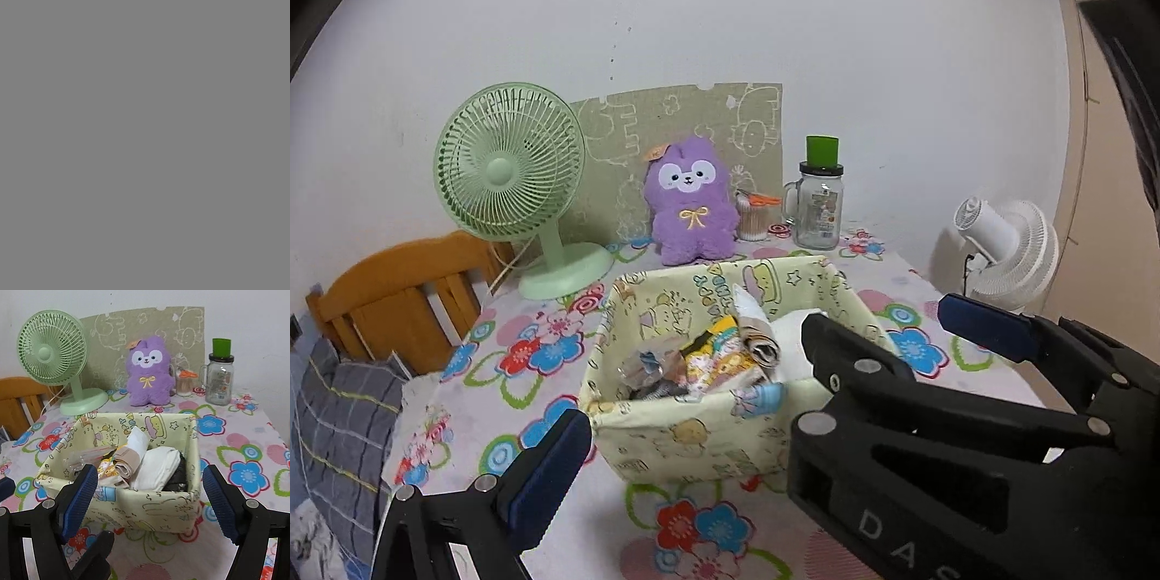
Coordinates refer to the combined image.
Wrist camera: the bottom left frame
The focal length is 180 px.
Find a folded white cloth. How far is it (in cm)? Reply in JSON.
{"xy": [159, 469], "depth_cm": 20.9}
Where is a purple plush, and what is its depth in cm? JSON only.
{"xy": [148, 373], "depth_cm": 49.3}
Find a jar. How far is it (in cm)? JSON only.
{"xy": [219, 381], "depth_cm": 45.4}
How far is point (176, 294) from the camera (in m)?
0.462
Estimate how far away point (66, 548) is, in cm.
19.0
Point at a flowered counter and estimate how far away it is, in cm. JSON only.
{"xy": [238, 443], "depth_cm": 34.9}
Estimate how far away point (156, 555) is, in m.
0.183
